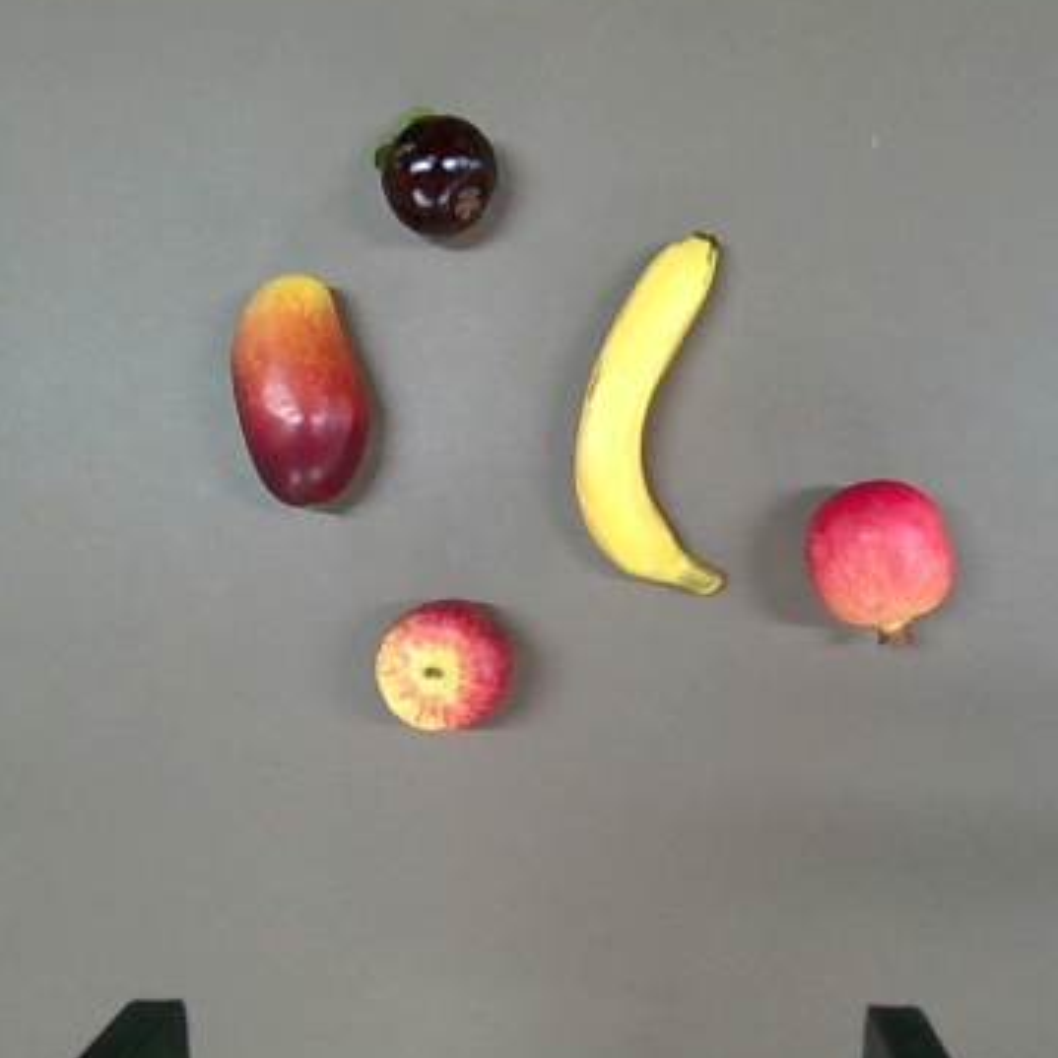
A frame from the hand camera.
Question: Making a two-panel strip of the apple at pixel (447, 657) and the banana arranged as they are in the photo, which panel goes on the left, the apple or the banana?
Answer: the apple

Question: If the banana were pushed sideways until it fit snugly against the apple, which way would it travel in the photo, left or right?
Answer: left

